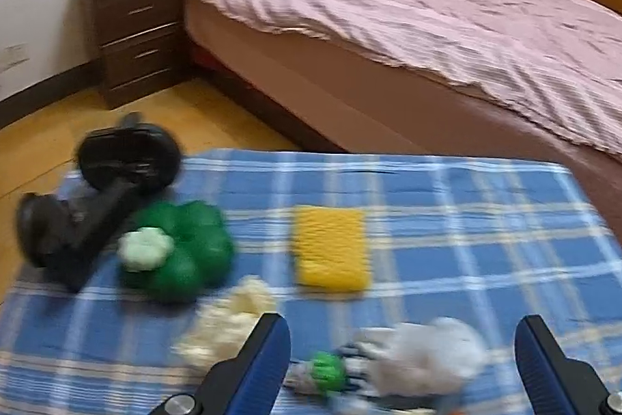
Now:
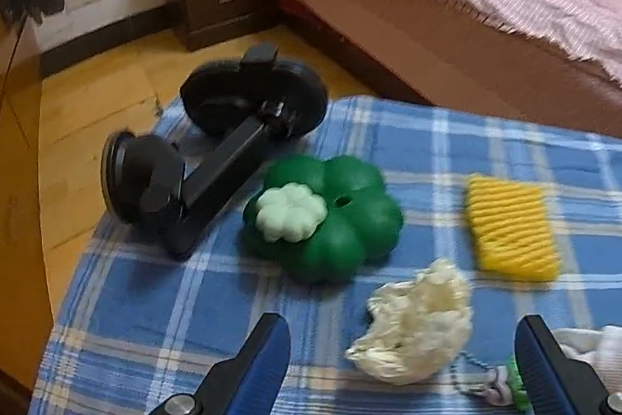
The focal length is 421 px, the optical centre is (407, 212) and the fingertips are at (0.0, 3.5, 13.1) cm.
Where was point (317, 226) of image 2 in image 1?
[166, 259]
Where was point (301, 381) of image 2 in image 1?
[157, 378]
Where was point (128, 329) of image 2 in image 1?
[39, 347]
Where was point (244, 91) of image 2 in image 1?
[118, 154]
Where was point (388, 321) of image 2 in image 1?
[203, 325]
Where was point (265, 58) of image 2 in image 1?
[130, 125]
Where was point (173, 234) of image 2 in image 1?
[68, 273]
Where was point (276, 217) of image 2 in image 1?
[129, 253]
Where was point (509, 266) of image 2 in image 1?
[321, 279]
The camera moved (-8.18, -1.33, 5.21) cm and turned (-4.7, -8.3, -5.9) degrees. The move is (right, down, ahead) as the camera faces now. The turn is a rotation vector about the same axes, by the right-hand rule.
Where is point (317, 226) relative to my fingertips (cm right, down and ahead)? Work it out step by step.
Match in image 1: (166, 259)
Lens distortion: too large to triangulate
Estimated depth ≈ 22.7 cm
Right of the camera = (x - centre x) × depth / focal length = (317 - 407) × 22.7 / 421 = -4.9 cm
Down from the camera = (y - centre y) × depth / focal length = (226 - 212) × 22.7 / 421 = 0.8 cm
Offset = (right, down, depth) - fingertips = (-4.9, 0.8, 22.7) - (0.0, 3.5, 13.1) = (-4.9, -2.7, 9.6) cm
Is that point where the fingertips would close? no
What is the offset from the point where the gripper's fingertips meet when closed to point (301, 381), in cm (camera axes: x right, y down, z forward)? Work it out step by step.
Match in image 1: (157, 378)
Lens distortion: too large to triangulate
Estimated depth ≈ 19.5 cm
Right of the camera ≈ -5.3 cm
Down from the camera ≈ 8.5 cm
Offset = (right, down, depth) - fingertips = (-5.3, 8.5, 19.5) - (0.0, 3.5, 13.1) = (-5.3, 5.0, 6.4) cm
Is that point where the fingertips would close? no
